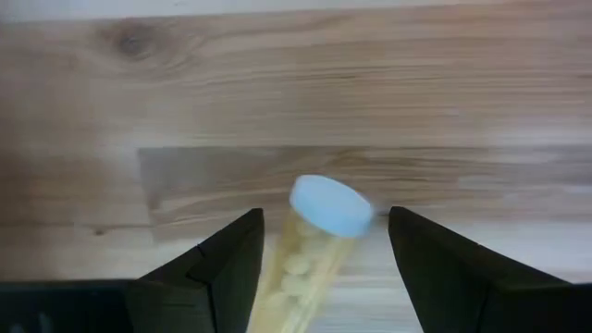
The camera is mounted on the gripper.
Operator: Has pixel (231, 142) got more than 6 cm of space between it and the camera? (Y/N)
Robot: Y
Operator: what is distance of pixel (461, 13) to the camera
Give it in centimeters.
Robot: 9.0 cm
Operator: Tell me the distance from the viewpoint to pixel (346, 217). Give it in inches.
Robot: 4.4 in
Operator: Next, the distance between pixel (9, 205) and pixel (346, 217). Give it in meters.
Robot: 0.136 m
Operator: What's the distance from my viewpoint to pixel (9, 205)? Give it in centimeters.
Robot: 12.1 cm
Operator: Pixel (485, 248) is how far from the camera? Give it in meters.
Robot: 0.072 m
